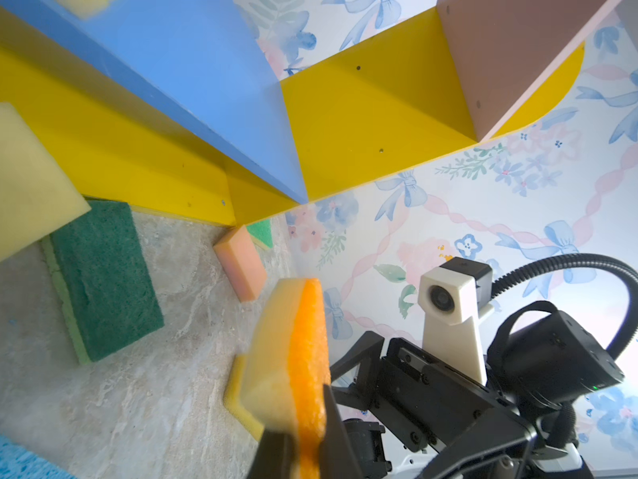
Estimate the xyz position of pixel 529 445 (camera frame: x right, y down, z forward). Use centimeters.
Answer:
(12.5, 11.5, 16.5)

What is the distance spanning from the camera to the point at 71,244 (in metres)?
0.188

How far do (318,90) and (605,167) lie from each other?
71.9 cm

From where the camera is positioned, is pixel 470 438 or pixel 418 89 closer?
pixel 470 438

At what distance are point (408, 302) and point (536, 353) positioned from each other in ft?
1.756

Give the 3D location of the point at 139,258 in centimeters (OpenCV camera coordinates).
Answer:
(-17.0, 1.7, 24.2)

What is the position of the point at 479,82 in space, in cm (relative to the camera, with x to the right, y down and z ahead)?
(19.6, -17.9, 34.7)

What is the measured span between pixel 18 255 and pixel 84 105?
0.138m

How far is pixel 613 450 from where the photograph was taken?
0.619 m

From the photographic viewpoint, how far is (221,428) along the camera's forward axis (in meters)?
0.308

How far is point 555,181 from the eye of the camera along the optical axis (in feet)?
2.304

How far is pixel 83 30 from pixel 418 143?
15.26 inches

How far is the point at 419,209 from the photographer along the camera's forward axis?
77.8cm

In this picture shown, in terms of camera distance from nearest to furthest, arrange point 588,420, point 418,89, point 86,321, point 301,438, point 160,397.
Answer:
point 301,438 → point 86,321 → point 160,397 → point 418,89 → point 588,420

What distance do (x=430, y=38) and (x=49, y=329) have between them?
0.534 metres

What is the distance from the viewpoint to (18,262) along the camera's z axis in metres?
0.169

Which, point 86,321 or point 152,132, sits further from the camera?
point 152,132

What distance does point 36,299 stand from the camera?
17.2 centimetres

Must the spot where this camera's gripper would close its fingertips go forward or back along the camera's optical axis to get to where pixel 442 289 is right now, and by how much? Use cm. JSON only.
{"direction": "forward", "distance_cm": 10.6}

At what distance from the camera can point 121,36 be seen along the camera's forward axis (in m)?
0.118

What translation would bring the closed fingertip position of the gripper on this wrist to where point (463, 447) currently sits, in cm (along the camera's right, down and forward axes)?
(8.8, 5.6, 6.1)

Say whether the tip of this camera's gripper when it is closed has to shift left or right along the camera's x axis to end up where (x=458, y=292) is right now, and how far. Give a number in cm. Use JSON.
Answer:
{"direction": "right", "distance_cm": 10.0}

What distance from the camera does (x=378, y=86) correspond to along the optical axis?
41.8 cm

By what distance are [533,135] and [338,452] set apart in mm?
910

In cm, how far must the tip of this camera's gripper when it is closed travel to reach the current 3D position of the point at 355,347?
15.0

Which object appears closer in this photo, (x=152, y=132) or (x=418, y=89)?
(x=152, y=132)

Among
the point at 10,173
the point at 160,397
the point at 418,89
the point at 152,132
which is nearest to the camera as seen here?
the point at 10,173
